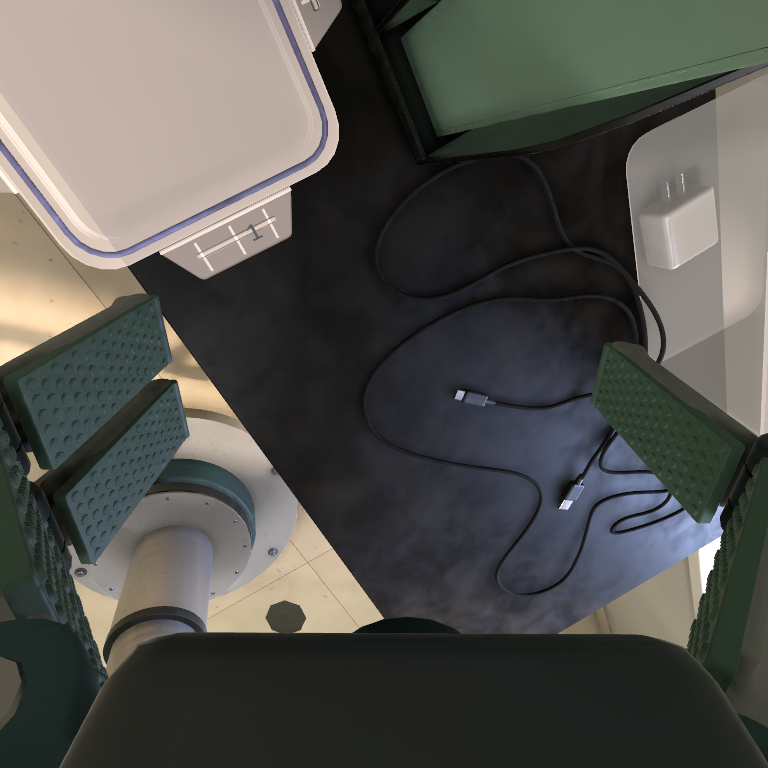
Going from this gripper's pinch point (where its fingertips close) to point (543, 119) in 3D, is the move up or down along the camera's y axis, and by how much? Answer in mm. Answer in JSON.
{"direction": "up", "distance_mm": 114}

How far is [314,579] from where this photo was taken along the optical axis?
133.8 centimetres

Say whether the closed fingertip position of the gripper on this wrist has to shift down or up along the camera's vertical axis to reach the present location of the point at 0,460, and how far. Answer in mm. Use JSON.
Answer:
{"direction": "down", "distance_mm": 18}

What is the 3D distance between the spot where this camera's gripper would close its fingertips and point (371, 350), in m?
0.154

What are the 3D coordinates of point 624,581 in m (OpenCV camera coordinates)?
(0.289, 0.237, 0.540)

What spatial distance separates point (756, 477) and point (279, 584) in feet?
4.553

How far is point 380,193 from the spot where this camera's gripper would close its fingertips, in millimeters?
161

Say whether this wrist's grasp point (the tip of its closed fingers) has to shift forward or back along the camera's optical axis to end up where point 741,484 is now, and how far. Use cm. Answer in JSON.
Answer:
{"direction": "back", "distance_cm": 6.1}

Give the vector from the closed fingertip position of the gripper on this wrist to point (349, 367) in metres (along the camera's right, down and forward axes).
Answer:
(-0.026, -0.007, 0.153)

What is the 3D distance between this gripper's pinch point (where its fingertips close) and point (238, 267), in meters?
0.155

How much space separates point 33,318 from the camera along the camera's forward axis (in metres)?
0.870

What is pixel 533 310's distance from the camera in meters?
0.353

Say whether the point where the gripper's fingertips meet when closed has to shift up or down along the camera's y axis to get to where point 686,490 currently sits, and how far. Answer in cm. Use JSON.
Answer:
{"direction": "down", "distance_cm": 3.5}

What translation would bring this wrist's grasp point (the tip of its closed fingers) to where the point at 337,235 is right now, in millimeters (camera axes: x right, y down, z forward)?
(-31, -91, 114)

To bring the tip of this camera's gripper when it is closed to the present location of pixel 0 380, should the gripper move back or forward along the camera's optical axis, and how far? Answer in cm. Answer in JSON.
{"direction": "back", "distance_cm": 6.7}

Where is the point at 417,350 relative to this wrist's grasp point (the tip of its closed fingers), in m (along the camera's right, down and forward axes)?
(0.024, -0.020, 0.163)

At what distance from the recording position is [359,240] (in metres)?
0.295

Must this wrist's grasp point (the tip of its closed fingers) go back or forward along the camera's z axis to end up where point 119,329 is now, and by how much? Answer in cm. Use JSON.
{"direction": "back", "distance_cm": 3.6}

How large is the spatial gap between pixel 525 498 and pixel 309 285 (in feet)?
0.955

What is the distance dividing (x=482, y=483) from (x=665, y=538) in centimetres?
28.2
